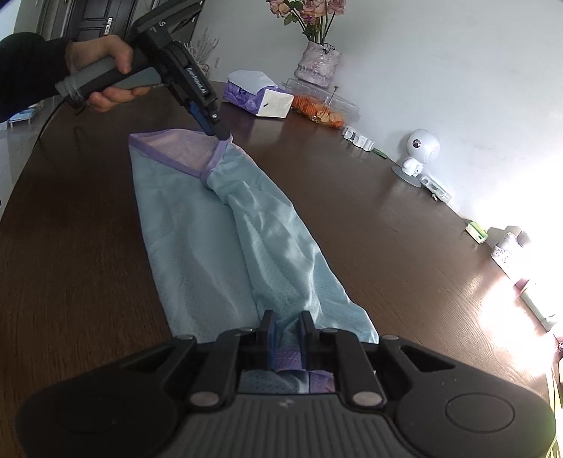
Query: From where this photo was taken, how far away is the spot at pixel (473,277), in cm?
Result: Around 34 centimetres.
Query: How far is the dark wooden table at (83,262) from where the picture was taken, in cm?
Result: Depth: 16 centimetres.
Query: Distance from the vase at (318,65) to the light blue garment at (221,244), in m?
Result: approx 0.83 metres
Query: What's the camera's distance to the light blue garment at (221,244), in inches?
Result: It's roughly 8 inches from the lens.
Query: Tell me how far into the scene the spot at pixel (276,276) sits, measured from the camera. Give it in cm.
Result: 18 centimetres or so.
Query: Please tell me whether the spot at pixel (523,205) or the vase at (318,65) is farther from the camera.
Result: The vase at (318,65) is the more distant one.
